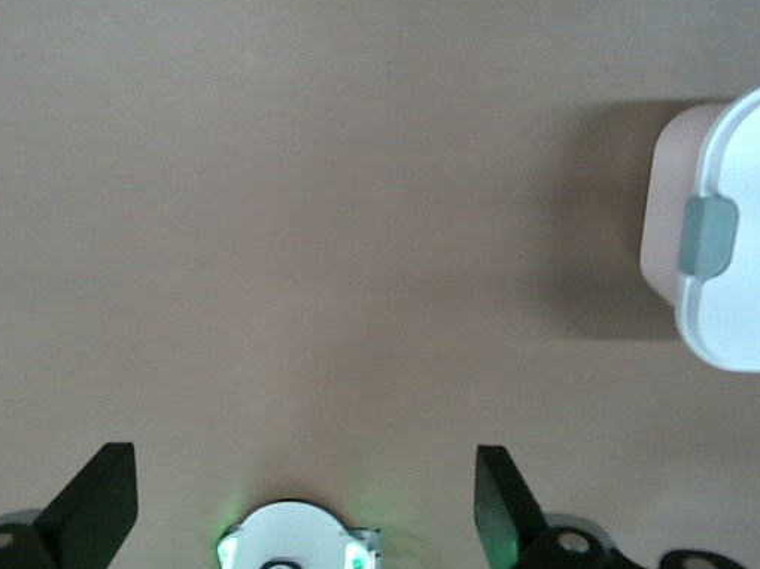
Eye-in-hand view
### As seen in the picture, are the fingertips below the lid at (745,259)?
Yes.

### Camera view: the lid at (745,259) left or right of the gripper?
Right, that's it.

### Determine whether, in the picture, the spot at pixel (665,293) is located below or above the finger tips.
In the picture, the spot at pixel (665,293) is above the finger tips.

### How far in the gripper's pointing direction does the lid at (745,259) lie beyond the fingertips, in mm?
The lid at (745,259): 291 millimetres.

